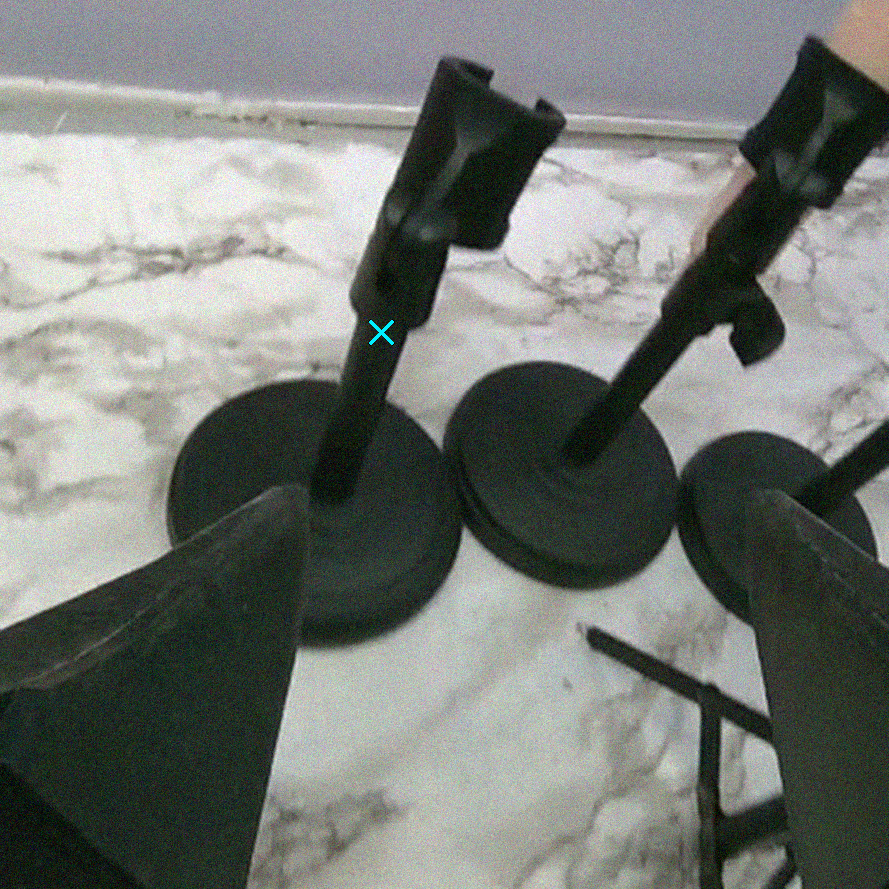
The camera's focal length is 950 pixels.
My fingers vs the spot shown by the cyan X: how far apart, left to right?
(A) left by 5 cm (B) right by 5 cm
(A)
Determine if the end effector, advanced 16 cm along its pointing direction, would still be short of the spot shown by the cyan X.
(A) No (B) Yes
(A)
